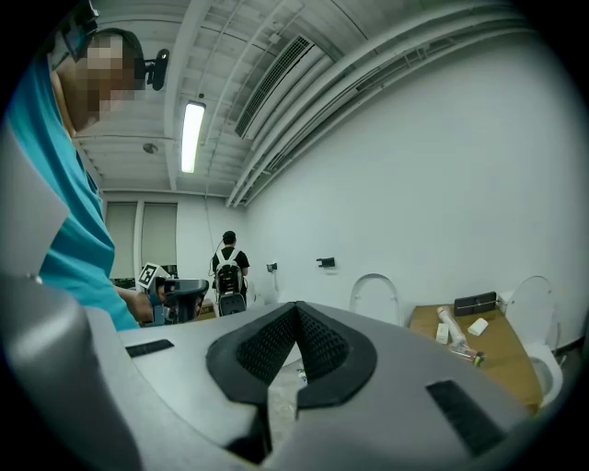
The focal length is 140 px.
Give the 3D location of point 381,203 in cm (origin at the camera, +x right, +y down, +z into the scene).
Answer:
(71.2, -24.4, 102.5)

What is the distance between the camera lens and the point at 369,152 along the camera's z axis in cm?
107.3

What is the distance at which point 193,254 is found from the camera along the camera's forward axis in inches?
93.73

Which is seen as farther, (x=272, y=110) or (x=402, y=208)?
(x=272, y=110)

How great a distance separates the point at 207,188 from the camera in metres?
2.57

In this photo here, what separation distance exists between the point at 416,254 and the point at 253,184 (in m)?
2.94

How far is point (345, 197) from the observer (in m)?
1.29

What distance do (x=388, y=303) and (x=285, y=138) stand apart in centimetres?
189.2

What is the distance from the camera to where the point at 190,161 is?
153.8cm

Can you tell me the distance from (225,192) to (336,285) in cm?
297.1

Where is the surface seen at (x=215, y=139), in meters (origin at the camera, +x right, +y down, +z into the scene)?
(-1.159, -1.376, 1.637)

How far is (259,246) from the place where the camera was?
8.959 ft

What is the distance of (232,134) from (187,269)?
250.1cm

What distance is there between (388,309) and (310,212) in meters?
1.26

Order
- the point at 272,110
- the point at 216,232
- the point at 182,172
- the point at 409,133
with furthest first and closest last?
1. the point at 216,232
2. the point at 182,172
3. the point at 272,110
4. the point at 409,133

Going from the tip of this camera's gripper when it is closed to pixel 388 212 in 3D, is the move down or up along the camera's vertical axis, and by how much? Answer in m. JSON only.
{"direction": "up", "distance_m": 0.216}

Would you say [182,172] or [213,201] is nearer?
[182,172]

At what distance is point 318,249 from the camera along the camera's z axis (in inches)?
61.09

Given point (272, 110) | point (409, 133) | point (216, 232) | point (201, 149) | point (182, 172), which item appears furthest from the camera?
point (216, 232)

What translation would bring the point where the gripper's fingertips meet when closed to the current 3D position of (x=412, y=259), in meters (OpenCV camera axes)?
(0.872, 0.143, 0.725)

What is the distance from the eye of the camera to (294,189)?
6.173 feet

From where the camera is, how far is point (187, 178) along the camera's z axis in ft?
7.31

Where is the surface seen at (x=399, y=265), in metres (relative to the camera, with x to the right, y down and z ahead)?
(0.803, 0.246, 0.903)

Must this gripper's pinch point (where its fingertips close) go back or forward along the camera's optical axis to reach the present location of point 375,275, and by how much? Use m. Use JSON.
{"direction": "forward", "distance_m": 0.749}

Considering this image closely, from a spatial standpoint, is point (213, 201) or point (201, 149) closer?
point (201, 149)

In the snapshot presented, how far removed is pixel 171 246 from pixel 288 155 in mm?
2728

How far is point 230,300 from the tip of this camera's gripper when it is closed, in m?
0.29
